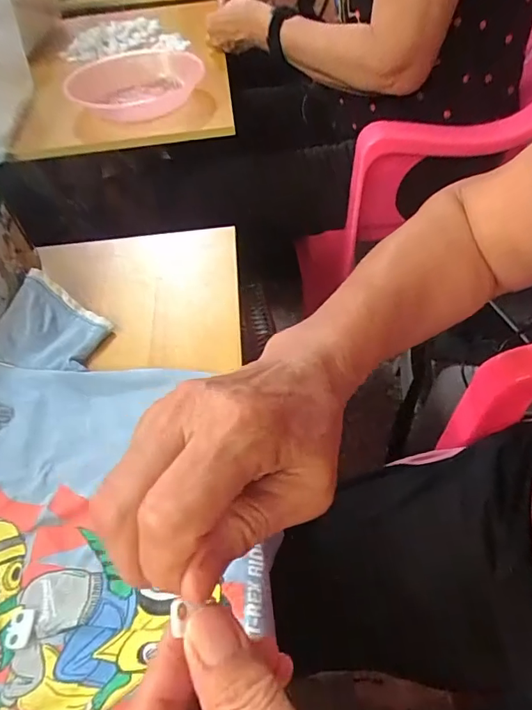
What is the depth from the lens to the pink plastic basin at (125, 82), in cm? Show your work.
Edges: (65, 95), (205, 67)
Physical span across the view ≈ 21.3 cm
Span in pixels = √((205 − 65)² + (95 − 67)²) = 143 px
Focal length ≈ 480 px
Depth = focal length × physical span / span in pixels = 480 × 21.3 / 143 = 71.5 cm
